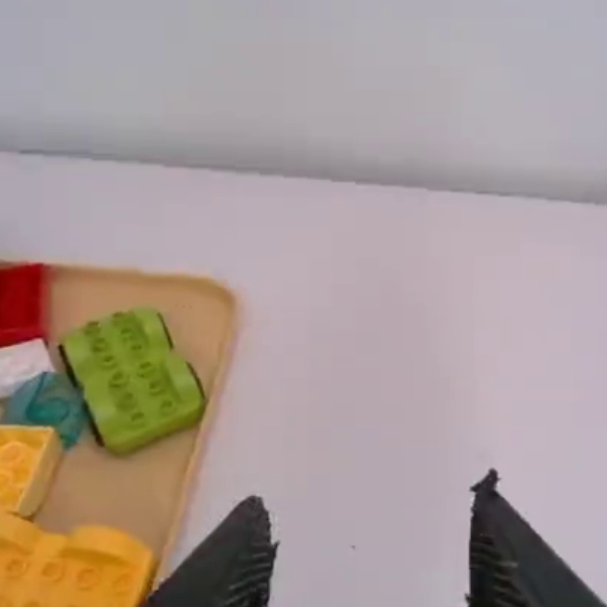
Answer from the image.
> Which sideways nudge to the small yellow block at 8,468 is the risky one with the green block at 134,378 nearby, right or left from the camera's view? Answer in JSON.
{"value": "right"}
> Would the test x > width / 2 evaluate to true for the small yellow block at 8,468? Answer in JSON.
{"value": "no"}
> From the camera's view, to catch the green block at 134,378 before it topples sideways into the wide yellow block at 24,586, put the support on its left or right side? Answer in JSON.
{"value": "left"}
